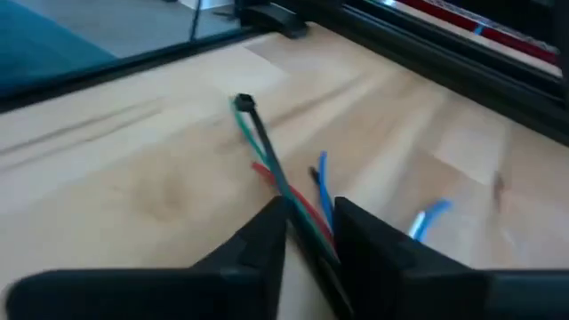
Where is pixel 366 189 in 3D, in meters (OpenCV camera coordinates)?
(0.038, 0.014, 0.133)

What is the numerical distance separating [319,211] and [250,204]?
0.029 metres

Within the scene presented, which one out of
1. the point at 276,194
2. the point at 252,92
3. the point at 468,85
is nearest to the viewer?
the point at 276,194

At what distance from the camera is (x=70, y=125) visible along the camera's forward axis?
125 mm

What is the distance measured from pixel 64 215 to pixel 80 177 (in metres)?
0.017

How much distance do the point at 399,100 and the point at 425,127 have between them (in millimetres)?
29

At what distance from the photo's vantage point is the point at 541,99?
199 mm

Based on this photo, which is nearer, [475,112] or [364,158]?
[364,158]

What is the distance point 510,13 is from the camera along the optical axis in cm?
46.8

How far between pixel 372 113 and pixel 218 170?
0.106 metres

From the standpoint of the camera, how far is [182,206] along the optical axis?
0.108 meters

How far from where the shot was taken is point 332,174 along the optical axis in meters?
0.135

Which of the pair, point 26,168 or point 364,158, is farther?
point 364,158

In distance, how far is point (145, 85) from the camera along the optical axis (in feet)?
0.509

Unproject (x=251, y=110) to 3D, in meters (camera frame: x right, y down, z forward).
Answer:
(-0.018, -0.027, 0.157)

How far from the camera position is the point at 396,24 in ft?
0.872

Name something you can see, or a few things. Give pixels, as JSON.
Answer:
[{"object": "cables", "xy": [268, 157]}]

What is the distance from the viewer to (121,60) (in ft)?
0.542
